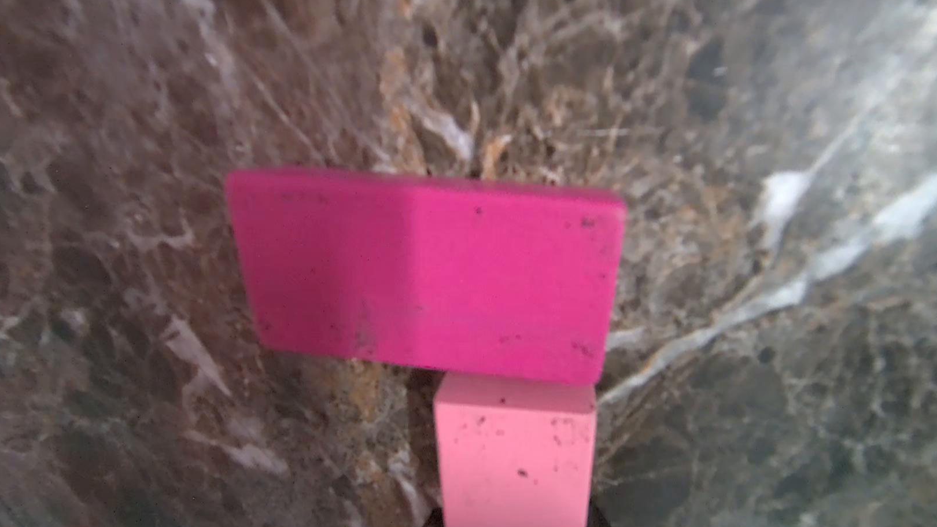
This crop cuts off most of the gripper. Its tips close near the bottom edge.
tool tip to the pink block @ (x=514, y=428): 1.6 inches.
